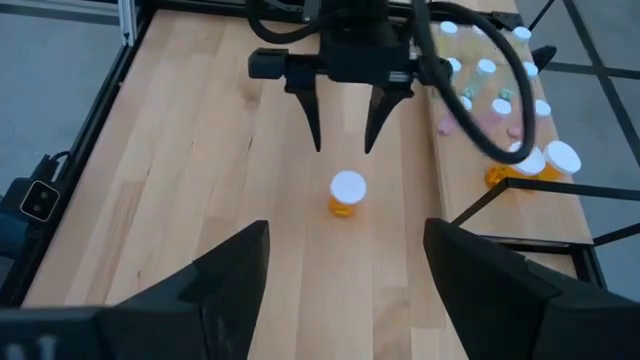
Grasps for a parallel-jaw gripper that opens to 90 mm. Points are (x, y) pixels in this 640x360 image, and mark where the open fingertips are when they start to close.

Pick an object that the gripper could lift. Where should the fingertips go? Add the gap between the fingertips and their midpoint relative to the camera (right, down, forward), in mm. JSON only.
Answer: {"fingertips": [[322, 188], [368, 204]], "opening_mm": 66, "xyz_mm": [35, 25, 438]}

